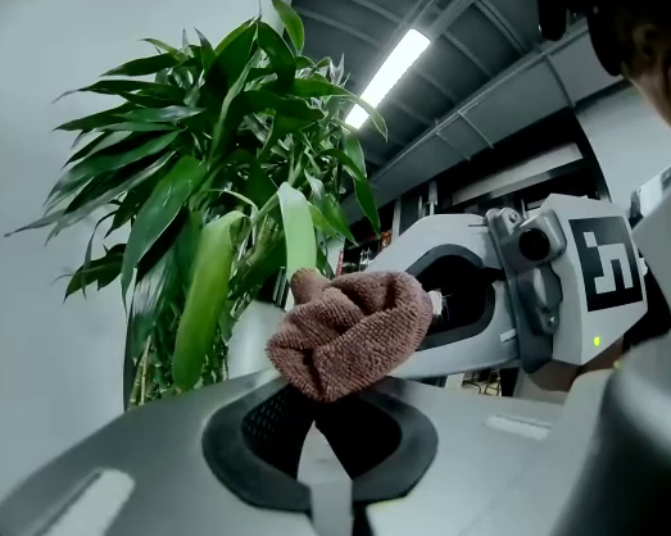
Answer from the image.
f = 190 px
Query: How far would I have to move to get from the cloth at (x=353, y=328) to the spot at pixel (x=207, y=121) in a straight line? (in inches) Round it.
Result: 14 inches
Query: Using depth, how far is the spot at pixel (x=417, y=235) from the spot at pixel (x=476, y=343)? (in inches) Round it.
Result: 3 inches
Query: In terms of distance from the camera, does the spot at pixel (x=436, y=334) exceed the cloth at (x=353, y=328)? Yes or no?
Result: Yes
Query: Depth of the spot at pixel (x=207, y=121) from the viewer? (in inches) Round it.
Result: 8 inches
